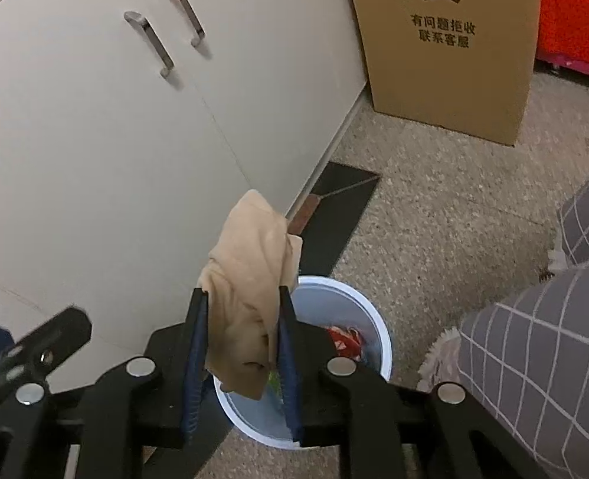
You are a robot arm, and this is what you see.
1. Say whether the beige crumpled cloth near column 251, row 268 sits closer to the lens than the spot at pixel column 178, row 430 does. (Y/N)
N.
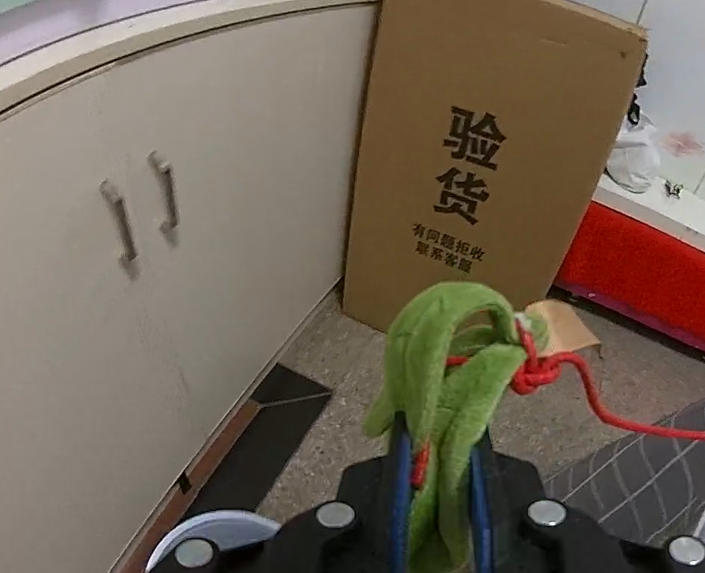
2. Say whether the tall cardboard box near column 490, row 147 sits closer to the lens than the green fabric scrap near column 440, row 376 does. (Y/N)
N.
